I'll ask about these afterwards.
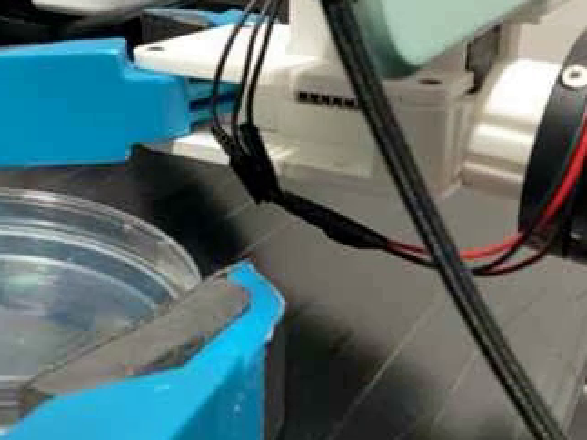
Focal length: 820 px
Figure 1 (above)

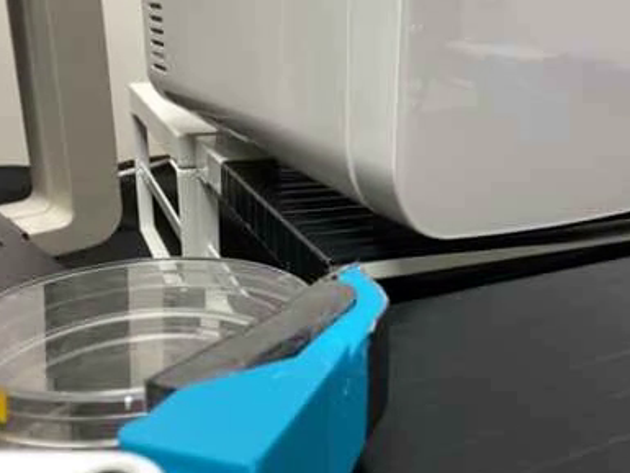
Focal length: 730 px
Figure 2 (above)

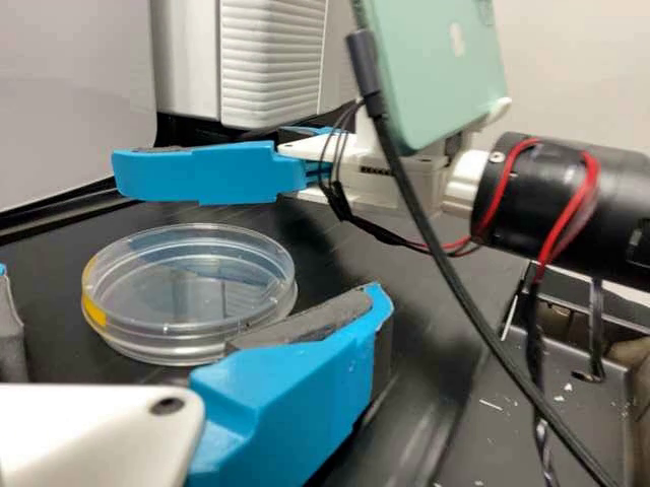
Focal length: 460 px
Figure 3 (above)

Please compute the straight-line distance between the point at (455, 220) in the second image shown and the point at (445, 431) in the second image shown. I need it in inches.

approx. 4.7in

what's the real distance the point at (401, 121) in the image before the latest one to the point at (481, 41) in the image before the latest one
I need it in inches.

approx. 1.7in

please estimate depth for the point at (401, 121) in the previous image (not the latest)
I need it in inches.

approx. 10.5in

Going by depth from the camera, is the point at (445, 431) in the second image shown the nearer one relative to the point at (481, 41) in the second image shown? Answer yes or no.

yes

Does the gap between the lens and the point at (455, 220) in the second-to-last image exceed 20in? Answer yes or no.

no

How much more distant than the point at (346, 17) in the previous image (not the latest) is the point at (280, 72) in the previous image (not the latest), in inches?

approx. 2.4in

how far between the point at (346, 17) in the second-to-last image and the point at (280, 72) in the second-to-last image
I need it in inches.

approx. 2.6in

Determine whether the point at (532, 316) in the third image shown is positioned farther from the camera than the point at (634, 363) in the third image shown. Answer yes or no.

no

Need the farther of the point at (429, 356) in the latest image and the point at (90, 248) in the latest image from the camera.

the point at (90, 248) in the latest image

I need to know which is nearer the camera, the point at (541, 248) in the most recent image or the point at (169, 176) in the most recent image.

the point at (541, 248) in the most recent image

